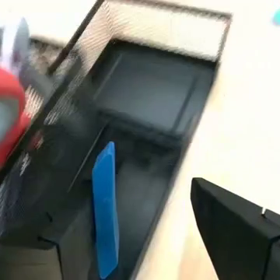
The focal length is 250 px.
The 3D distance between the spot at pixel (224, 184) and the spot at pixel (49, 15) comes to ten inches.
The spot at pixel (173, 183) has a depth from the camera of seven inches.
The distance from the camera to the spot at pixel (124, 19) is nine inches.
